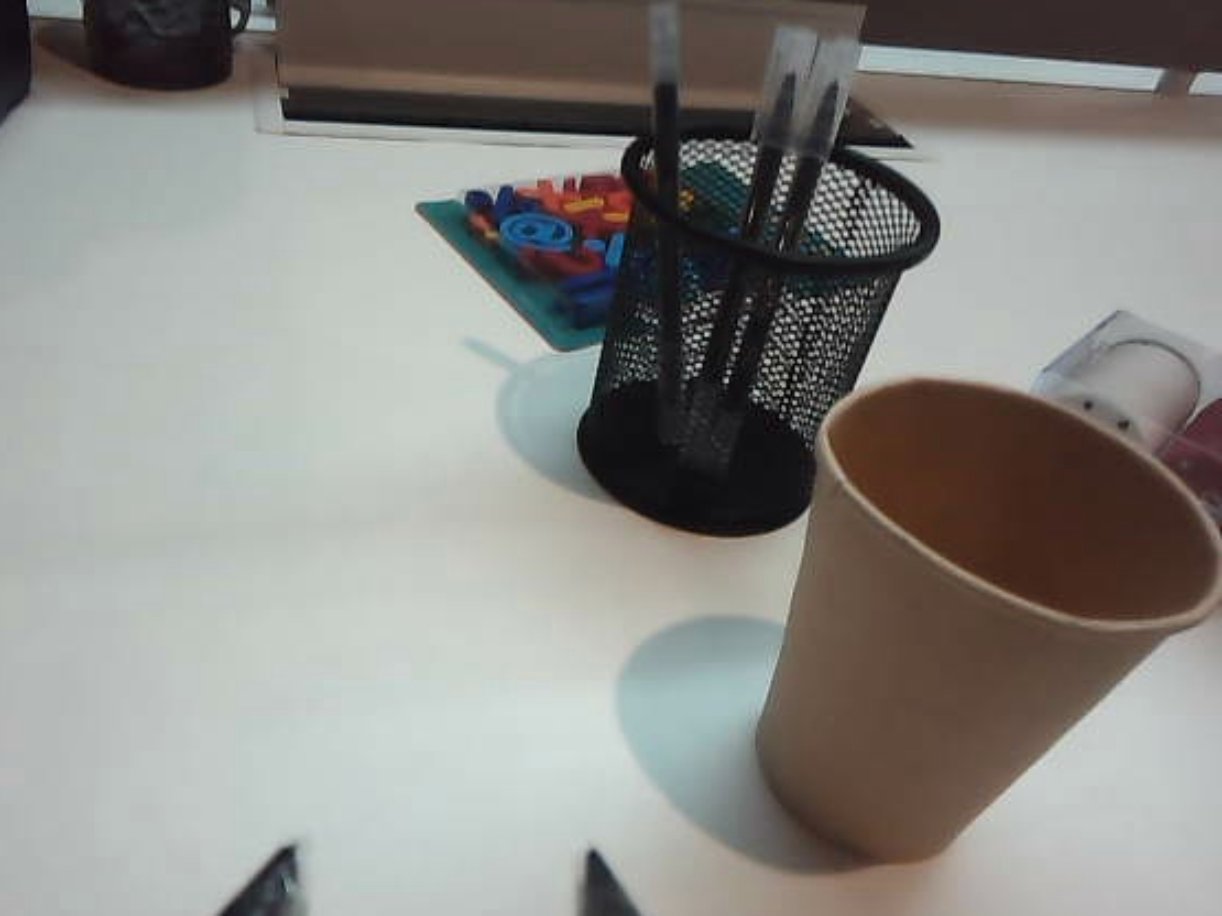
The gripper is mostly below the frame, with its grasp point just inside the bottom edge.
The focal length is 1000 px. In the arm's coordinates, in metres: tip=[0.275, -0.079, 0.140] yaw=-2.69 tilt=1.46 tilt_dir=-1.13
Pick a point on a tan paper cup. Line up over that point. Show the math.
Tan paper cup: at (998, 558)
Spot straight below the gripper: below the image
Gap right in the image ≈ 0.123 m
Gap up in the image ≈ 0.130 m
Image right, in the arm's axes = (cos(yaw), sin(yaw)) = (cos(-2.69), sin(-2.69)) = (-0.900, -0.436)
Image up, in the arm's axes = (-sin(yaw), cos(yaw)) = (0.436, -0.900)
Move = gap right · image right + gap up · image up = 0.123 · (-0.900, -0.436) + 0.130 · (0.436, -0.900) = (-0.054, -0.171) m
New position = tip + move = (0.275, -0.079) + (-0.054, -0.171) = (0.221, -0.250) m
Distance to move = √((-0.054)² + (-0.171)²) = 0.179 m
Lined up already (within 0.02 m)? 0.179 ≥ 0.02, so no
